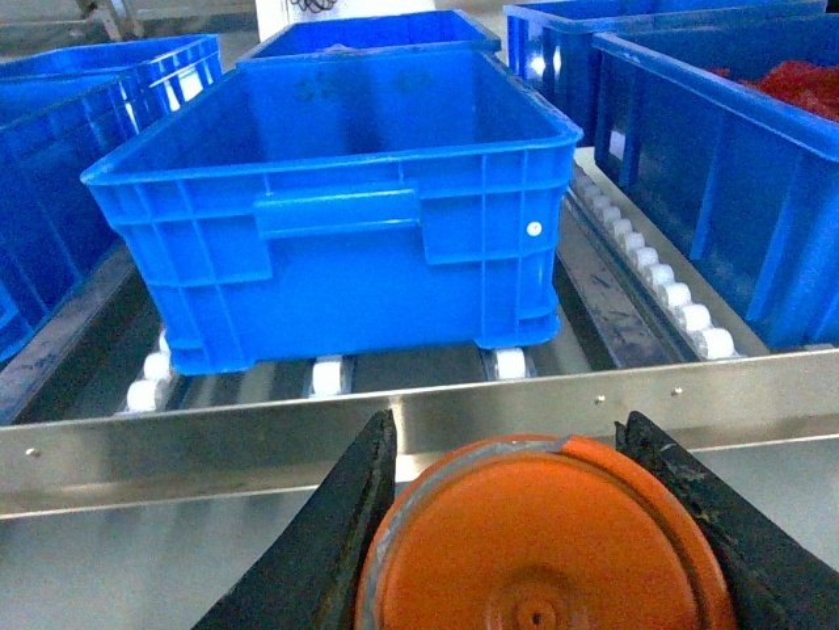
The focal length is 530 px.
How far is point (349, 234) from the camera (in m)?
0.345
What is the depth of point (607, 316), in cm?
42.6
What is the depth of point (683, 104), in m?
0.498
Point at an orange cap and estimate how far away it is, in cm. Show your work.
Position in the image: (522, 532)
Endpoints: (376, 532), (700, 532)
Apparent span = 700 - 376 = 324 px
Physical span: about 4.1 cm
Distance from the camera = focal length * physical span / apparent span = 530 * 4.1 / 324 = 6.7 cm
